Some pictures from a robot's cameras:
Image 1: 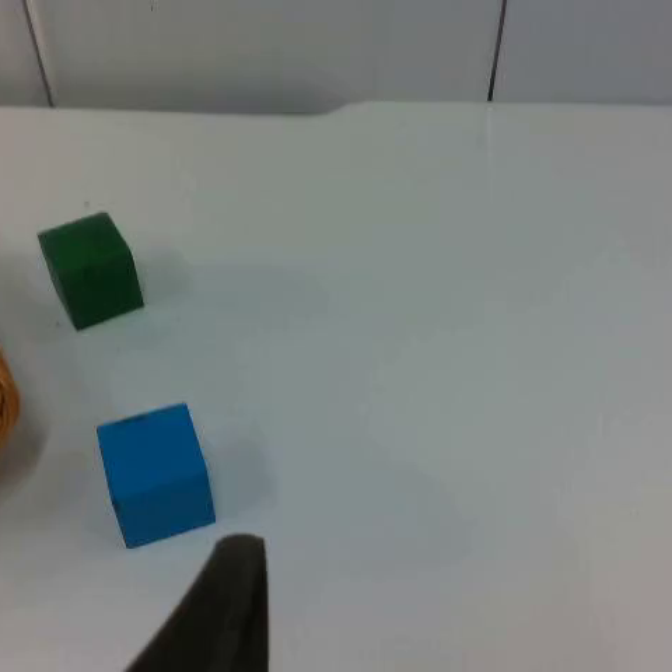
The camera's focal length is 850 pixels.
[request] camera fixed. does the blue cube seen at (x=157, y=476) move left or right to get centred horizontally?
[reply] right
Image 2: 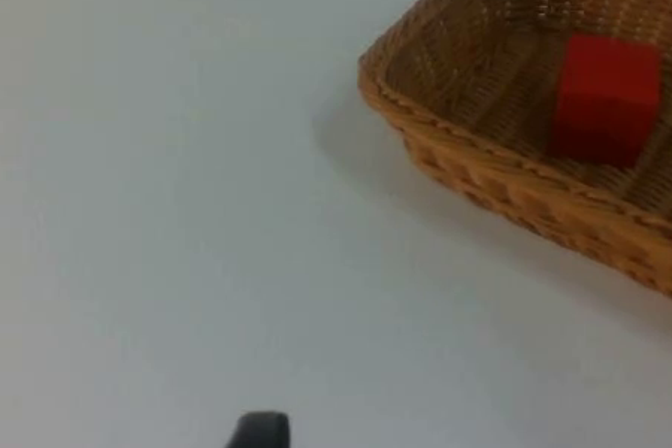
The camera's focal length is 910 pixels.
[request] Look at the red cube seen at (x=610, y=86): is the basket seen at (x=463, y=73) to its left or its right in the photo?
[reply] left
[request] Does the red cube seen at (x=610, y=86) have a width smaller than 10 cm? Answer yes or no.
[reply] yes
